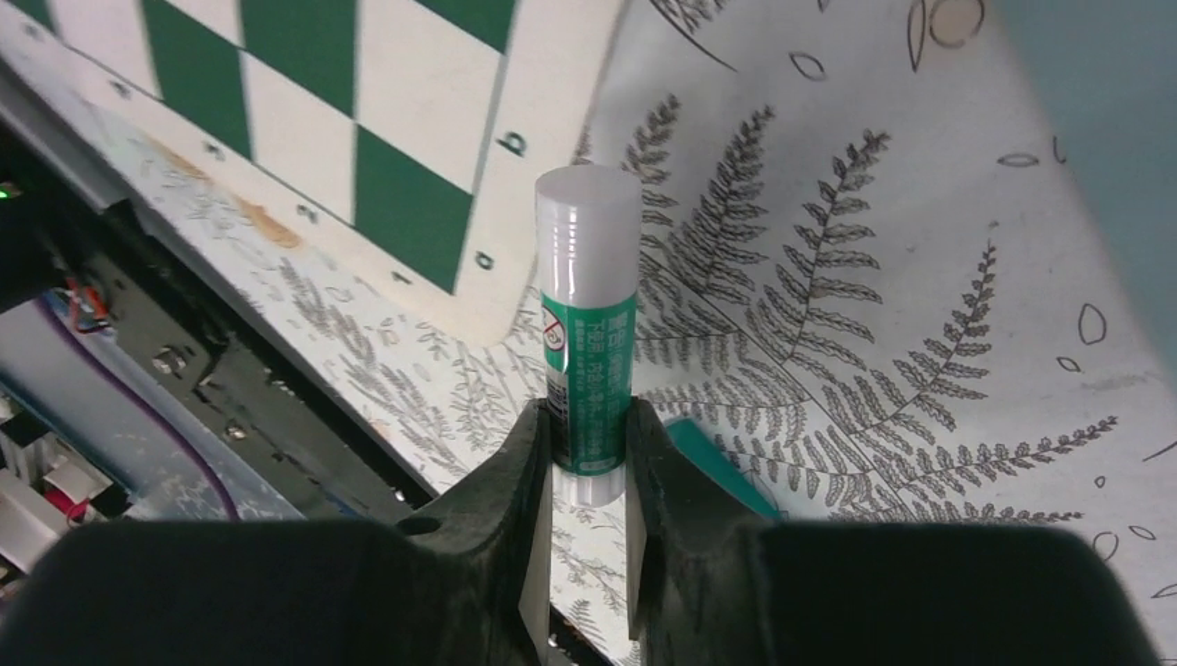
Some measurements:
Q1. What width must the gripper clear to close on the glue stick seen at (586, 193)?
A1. 1.8 centimetres

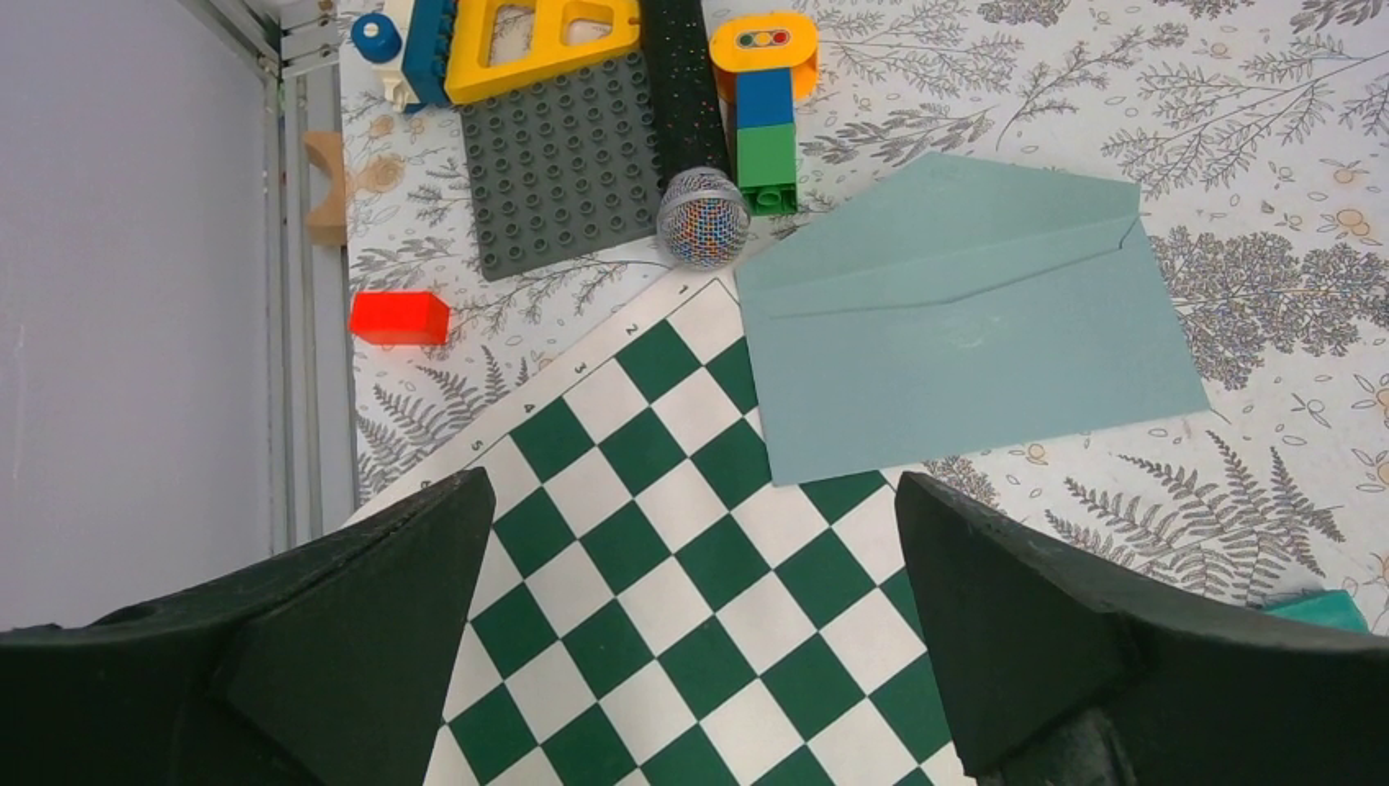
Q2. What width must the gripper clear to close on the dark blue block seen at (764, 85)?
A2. 3.1 centimetres

